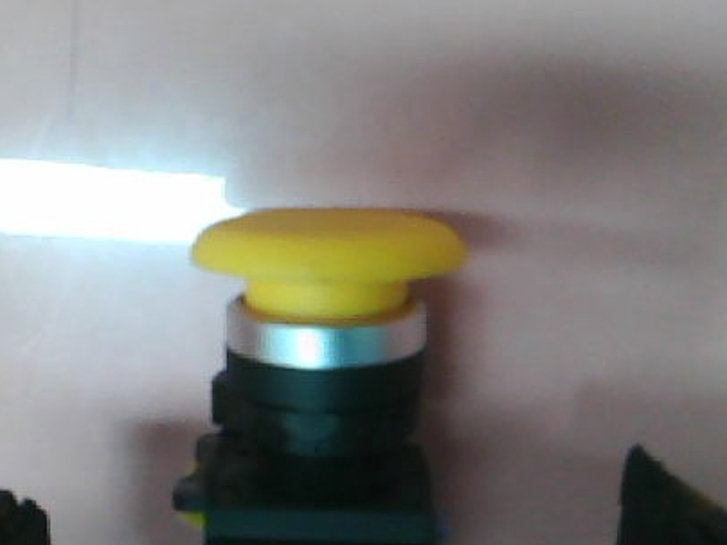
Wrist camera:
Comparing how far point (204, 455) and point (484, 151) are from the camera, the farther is point (484, 151).
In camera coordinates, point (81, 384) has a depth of 0.150 m.
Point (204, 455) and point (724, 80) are 0.102 m apart.
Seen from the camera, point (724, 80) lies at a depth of 0.149 m.
